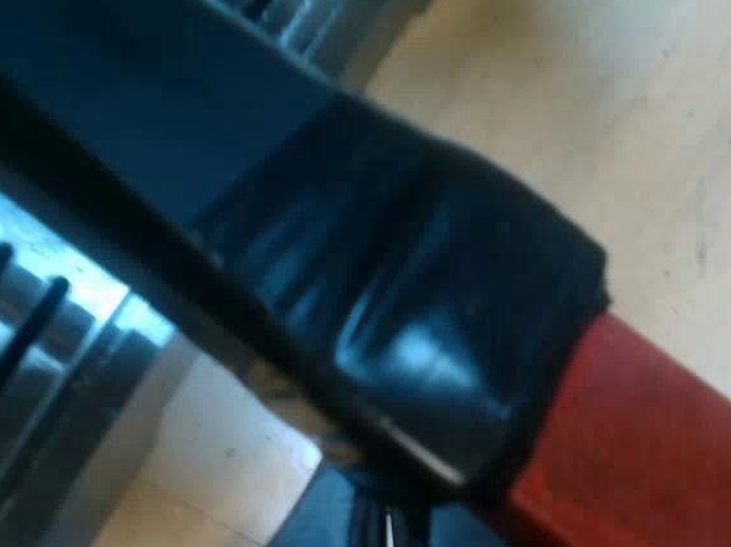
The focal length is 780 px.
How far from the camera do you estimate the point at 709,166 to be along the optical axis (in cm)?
32.1

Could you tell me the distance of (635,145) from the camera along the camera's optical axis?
0.313 meters

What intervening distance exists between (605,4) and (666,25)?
0.028 meters

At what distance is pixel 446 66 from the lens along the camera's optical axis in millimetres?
295

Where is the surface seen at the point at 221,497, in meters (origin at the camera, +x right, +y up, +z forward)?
(-0.045, -0.070, 0.240)

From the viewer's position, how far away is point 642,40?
324 millimetres

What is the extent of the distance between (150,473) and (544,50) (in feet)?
0.698

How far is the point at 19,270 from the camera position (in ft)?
0.606

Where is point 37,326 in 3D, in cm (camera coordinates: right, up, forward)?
(-7.7, -1.3, 18.3)

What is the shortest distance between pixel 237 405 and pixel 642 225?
17.1 cm

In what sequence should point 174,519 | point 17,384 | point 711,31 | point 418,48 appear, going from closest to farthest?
1. point 17,384
2. point 174,519
3. point 418,48
4. point 711,31

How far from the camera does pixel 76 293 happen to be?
187mm

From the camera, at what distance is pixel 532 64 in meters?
0.306

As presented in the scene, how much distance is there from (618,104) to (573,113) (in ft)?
0.070

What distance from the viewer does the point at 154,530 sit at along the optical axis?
233 millimetres

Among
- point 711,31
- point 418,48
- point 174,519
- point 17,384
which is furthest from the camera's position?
point 711,31

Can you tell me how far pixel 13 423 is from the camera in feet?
0.588

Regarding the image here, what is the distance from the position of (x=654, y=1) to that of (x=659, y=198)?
85 millimetres

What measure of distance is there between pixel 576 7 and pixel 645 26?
0.032 meters

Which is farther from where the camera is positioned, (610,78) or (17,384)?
(610,78)

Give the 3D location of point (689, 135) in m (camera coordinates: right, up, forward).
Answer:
(0.131, 0.056, 0.321)

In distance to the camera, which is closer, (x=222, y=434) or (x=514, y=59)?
(x=222, y=434)
